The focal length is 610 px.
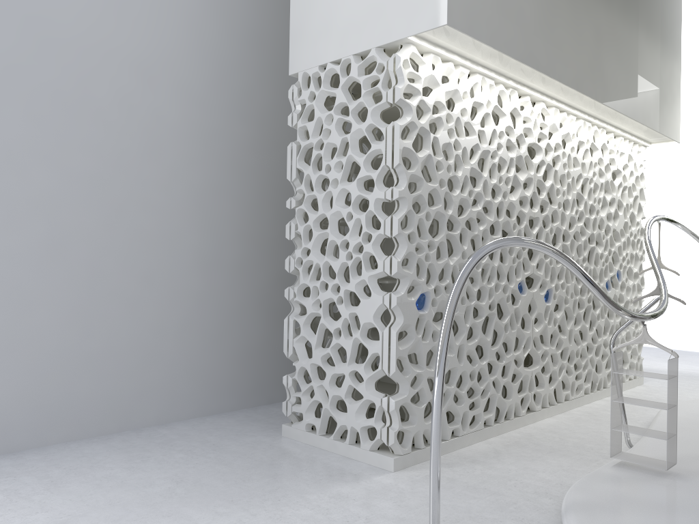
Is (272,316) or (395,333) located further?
(272,316)

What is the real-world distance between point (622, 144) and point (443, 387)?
5402 mm

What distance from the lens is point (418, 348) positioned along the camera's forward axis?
180 inches

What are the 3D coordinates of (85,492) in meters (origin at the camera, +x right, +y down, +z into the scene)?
(-1.68, 1.47, 3.85)

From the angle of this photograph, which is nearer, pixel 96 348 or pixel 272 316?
pixel 96 348

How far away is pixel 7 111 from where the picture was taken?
4.58m

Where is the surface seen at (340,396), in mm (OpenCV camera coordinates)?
(-72, 1046, 4721)

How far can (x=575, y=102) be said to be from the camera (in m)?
6.09

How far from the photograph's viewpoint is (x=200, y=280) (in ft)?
19.0

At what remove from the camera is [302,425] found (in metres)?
5.02

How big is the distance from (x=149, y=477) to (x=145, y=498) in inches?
14.7

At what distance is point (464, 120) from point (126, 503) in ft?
12.1

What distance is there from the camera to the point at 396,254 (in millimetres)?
4392

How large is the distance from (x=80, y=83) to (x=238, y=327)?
104 inches

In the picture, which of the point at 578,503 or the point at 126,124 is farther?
the point at 126,124

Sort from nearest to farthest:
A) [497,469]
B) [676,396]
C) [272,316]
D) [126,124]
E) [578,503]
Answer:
[578,503]
[676,396]
[497,469]
[126,124]
[272,316]

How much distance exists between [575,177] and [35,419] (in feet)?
18.3

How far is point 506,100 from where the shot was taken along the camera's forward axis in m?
5.44

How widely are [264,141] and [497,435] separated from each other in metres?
3.68

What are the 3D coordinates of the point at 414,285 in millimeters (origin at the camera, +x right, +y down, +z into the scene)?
(484, 177, 4541)

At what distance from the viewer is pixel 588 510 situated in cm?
333

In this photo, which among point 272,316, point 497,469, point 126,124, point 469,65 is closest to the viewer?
point 497,469

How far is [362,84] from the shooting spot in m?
4.62
